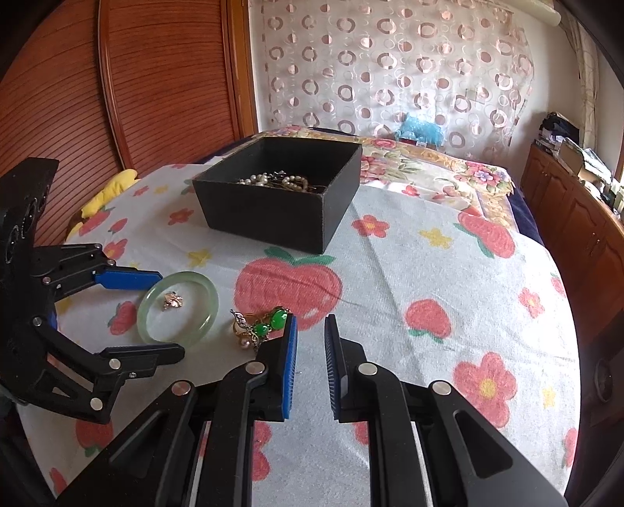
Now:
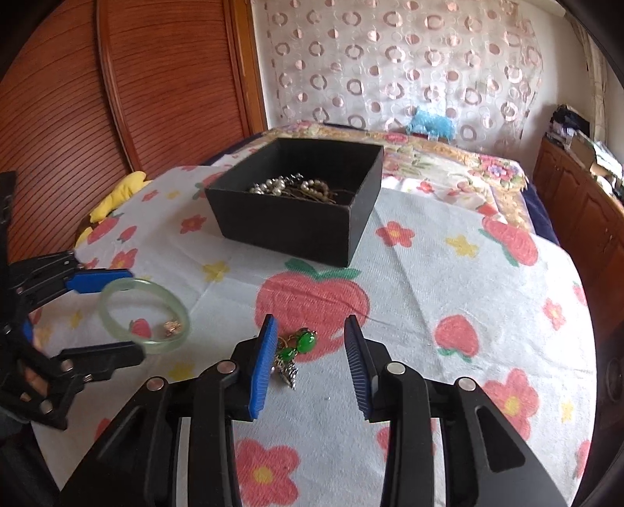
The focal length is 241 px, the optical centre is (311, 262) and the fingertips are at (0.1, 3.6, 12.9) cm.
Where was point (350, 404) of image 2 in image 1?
[321, 378]
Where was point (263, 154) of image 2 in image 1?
[249, 152]
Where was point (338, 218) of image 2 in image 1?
[312, 205]
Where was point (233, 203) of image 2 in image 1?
[218, 194]
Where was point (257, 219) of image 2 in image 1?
[240, 209]
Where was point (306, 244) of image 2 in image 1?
[284, 232]
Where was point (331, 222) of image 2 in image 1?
[306, 210]
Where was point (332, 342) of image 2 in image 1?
[304, 320]
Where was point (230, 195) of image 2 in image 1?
[215, 187]
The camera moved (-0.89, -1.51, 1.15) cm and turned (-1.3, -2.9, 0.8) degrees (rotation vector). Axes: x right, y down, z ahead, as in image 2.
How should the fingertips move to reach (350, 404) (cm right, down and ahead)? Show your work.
Same point in image 1: (321, 378)
Lens distortion: too large to triangulate
Depth ≈ 11.6 cm
Right of the camera ≈ 2.2 cm
Down from the camera ≈ 7.9 cm
Offset = (right, down, depth) - fingertips = (2.2, 7.9, 11.6) - (0.1, 3.6, 12.9) = (2.1, 4.3, -1.3) cm
Would the fingertips close on that exact spot? no
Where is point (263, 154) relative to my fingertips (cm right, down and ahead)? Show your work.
Same point in image 1: (249, 152)
Lens distortion: too large to triangulate
Depth ≈ 24.2 cm
Right of the camera ≈ -5.2 cm
Down from the camera ≈ -11.9 cm
Offset = (right, down, depth) - fingertips = (-5.2, -11.9, 24.2) - (0.1, 3.6, 12.9) = (-5.3, -15.5, 11.3) cm
Would the fingertips close on that exact spot? no
